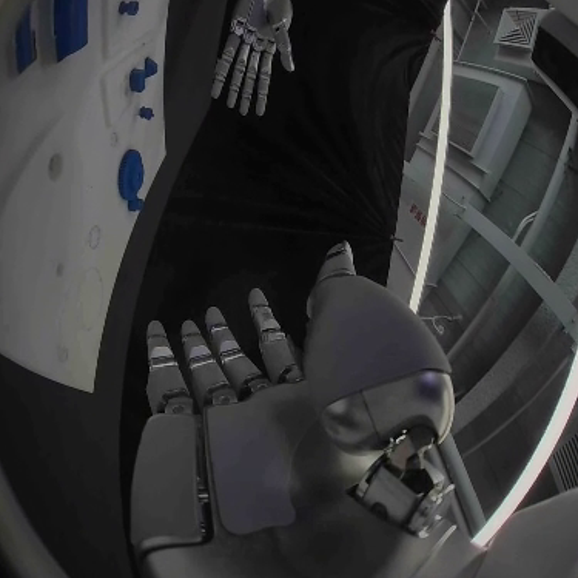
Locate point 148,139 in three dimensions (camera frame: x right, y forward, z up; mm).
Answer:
(-222, 246, 175)

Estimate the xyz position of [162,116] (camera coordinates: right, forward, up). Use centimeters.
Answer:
(-22.2, 26.7, 22.4)

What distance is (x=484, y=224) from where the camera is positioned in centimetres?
130.3

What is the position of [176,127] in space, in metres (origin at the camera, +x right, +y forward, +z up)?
(-0.238, 0.339, 0.255)

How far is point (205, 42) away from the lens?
31.4 cm

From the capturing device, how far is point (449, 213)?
1778 millimetres

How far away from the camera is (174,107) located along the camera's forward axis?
301mm

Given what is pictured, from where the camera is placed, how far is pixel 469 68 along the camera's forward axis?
1.272 m

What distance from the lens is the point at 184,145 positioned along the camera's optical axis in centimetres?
40.9

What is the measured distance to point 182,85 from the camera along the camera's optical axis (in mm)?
299

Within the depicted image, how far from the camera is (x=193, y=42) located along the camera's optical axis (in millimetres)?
266

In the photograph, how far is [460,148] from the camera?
5.327 ft
